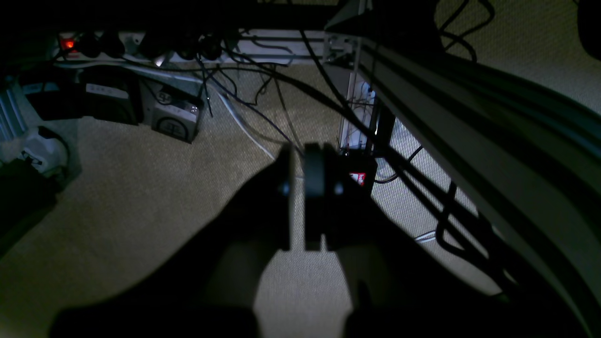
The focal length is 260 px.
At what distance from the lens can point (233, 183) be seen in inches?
28.34

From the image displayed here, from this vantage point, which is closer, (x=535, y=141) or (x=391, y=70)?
(x=535, y=141)

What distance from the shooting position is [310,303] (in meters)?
1.005

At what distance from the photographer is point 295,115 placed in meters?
0.621

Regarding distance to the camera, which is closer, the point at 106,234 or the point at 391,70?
the point at 391,70

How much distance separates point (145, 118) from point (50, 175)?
37.3cm

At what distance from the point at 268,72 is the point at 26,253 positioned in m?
1.073

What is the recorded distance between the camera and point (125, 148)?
0.665m

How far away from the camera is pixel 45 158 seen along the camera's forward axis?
26.41 inches

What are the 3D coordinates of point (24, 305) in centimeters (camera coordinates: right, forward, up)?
(-116.1, 102.2, -55.4)

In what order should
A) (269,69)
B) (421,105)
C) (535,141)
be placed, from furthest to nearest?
(269,69), (421,105), (535,141)

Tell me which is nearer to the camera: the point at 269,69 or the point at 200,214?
the point at 269,69

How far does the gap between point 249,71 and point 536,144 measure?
54.3 centimetres

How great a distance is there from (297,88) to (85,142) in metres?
0.572

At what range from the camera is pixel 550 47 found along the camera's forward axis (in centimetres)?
63.2

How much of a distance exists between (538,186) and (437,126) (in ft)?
0.306

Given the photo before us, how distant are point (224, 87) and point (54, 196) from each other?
622mm

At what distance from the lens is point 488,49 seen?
639 mm

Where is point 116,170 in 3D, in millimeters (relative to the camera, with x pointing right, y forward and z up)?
(-523, 699, 3)

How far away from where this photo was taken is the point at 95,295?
38.77 inches

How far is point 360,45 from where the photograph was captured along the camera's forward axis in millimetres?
432

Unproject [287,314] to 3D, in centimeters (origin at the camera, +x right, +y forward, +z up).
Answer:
(-7.6, 104.6, -58.6)

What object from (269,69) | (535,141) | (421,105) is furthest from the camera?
(269,69)
